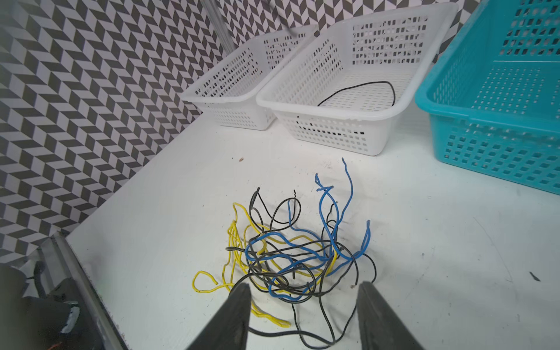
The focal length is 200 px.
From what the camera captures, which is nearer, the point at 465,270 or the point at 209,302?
the point at 465,270

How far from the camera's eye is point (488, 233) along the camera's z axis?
0.687 feet

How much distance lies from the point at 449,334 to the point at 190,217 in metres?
0.44

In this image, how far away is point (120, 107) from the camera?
1.829 feet

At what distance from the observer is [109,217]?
1.689ft

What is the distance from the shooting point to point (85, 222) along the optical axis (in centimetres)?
53.0

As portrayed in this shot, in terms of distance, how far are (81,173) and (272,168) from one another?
53.7 cm

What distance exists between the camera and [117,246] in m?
0.44

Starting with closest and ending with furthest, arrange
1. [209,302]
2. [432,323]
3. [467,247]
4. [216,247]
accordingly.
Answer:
1. [432,323]
2. [467,247]
3. [209,302]
4. [216,247]

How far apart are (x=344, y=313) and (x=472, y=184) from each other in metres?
0.22

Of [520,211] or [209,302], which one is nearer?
[520,211]

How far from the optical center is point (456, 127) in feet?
0.75

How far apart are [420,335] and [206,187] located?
447 millimetres

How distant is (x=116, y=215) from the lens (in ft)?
1.68

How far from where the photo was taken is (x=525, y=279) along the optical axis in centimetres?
17.7

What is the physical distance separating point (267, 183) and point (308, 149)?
0.364 ft

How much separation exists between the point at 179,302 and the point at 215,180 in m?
0.24

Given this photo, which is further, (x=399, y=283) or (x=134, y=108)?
(x=134, y=108)

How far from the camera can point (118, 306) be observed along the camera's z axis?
1.106 feet

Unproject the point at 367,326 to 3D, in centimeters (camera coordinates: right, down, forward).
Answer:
(3.0, 5.7, 8.1)

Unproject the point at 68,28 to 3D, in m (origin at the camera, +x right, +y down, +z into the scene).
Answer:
(-0.532, -0.333, 0.461)

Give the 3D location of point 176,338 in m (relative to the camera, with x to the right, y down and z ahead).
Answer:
(-0.164, 0.205, 0.269)

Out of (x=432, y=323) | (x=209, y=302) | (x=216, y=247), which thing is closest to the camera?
(x=432, y=323)
